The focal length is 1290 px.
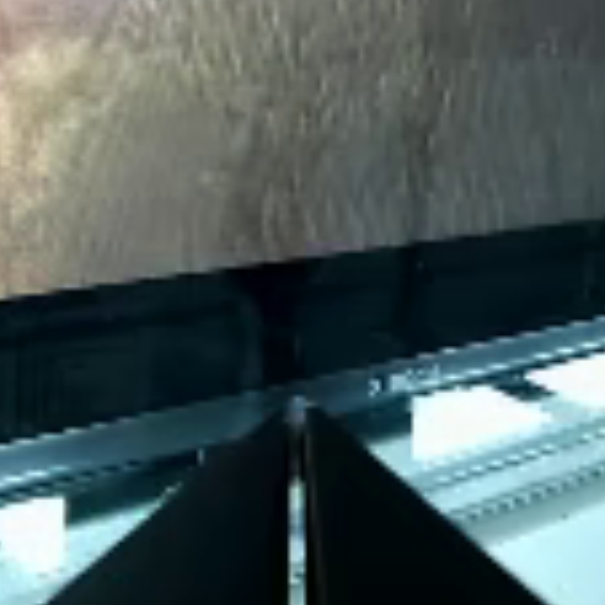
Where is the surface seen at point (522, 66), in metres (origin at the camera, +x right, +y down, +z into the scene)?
(0.061, -0.066, 0.357)

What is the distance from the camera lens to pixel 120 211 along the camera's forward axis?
286mm

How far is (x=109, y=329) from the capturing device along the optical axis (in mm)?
295

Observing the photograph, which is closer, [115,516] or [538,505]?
[115,516]

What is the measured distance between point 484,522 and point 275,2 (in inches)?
7.54

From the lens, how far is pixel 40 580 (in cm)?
30.4

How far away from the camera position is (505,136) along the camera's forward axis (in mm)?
362

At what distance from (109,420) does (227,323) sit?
3.8 cm

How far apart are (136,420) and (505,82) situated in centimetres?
13.9

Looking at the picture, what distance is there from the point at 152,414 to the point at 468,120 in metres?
0.119

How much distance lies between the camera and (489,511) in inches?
16.22

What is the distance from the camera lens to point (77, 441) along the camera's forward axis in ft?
0.981

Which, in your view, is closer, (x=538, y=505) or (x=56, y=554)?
(x=56, y=554)

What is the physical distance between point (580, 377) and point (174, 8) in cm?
20.5

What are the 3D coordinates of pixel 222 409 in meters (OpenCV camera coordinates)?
(-0.020, 0.027, 0.325)

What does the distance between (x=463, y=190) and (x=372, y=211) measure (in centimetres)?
3.4

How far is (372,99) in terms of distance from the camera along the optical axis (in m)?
0.325

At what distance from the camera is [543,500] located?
430 millimetres

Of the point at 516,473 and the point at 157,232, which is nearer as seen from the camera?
the point at 157,232

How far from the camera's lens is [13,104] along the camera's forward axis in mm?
263

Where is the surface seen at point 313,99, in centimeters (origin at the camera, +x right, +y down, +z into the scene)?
(0.3, -5.0, 31.3)
